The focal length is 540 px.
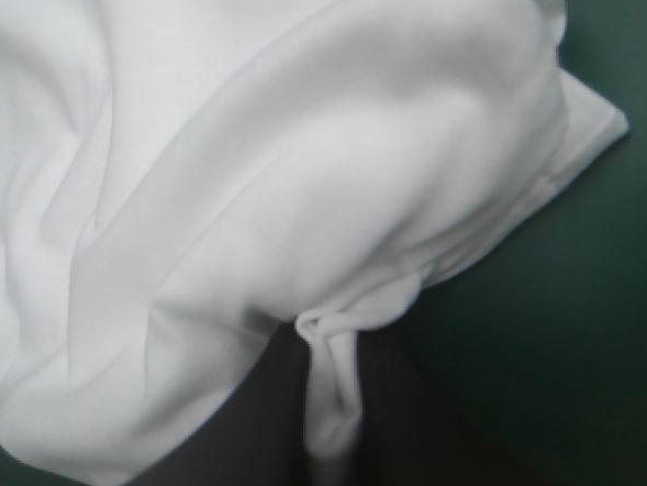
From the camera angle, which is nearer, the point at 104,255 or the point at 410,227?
the point at 410,227

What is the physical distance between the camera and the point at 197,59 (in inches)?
5.08

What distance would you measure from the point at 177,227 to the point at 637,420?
0.318 feet

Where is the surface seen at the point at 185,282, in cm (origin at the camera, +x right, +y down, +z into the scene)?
(-2.9, 0.8, 11.3)

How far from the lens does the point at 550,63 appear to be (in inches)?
3.65

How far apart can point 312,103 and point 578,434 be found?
0.079 metres

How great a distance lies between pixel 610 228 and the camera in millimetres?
95

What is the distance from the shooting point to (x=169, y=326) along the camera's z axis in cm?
11.7

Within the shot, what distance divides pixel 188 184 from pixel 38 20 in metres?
0.089

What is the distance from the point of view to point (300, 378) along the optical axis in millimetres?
99

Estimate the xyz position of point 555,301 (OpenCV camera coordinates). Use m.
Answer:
(0.042, 0.011, 0.101)

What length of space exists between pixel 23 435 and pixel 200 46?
10.9 cm

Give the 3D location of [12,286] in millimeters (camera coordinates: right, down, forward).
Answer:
(-95, 13, 168)

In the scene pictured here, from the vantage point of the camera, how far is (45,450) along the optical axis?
14.1cm

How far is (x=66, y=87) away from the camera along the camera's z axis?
16.0cm

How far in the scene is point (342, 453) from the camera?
103mm

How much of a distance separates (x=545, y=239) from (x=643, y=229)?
1.6 cm

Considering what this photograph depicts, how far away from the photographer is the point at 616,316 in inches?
3.77

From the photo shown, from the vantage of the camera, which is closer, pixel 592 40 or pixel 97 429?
pixel 592 40

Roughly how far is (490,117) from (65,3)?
0.130m
